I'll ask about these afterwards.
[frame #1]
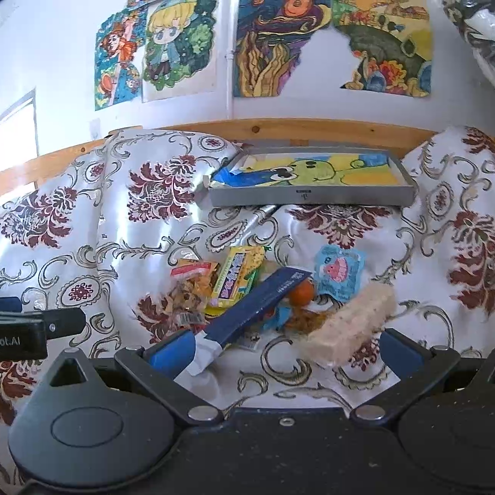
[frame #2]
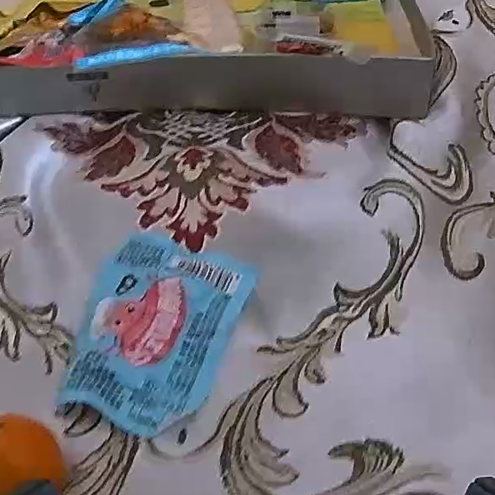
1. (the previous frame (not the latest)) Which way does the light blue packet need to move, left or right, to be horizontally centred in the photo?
Left
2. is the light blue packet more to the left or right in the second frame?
Left
